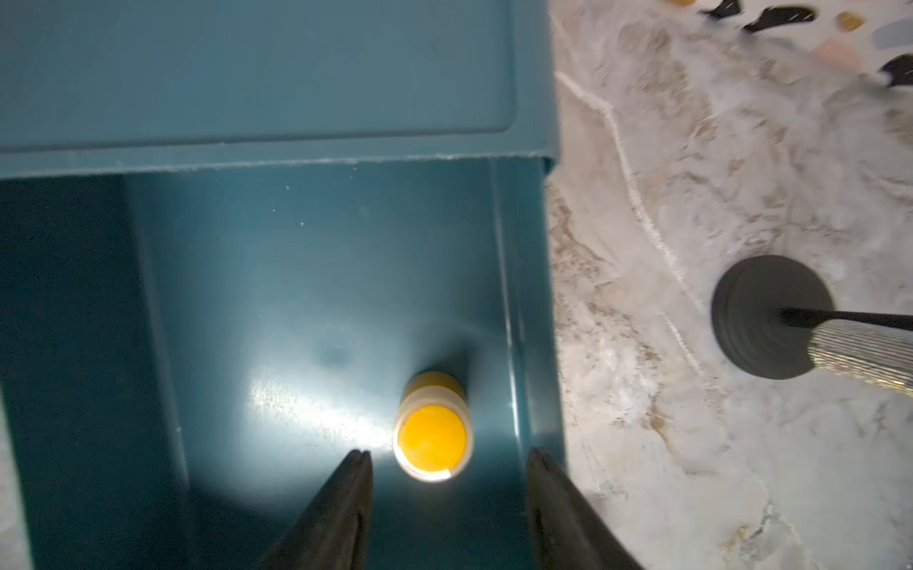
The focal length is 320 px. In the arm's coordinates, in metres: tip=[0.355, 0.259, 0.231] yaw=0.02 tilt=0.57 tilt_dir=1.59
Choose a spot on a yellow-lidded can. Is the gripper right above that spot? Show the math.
Yellow-lidded can: at (432, 432)
Where the gripper would land: (452, 426)
Gap right in the picture ≈ -0.008 m
Gap up in the picture ≈ -0.003 m
Picture right, in the arm's axes = (cos(yaw), sin(yaw)) = (cos(0.02), sin(0.02)) = (1.000, 0.020)
Picture up, in the arm's axes = (-sin(yaw), cos(yaw)) = (-0.020, 1.000)
Move = gap right × picture right + gap up × picture up = -0.008 × (1.000, 0.020) + (-0.003) × (-0.020, 1.000) = (-0.008, -0.003) m
Goal = tip + move = (0.355, 0.259) + (-0.008, -0.003) = (0.347, 0.256) m
Length of the move = √((-0.008)² + (-0.003)²) = 0.009 m
Lined up (within 0.02 m)? 0.009 < 0.02, so yes
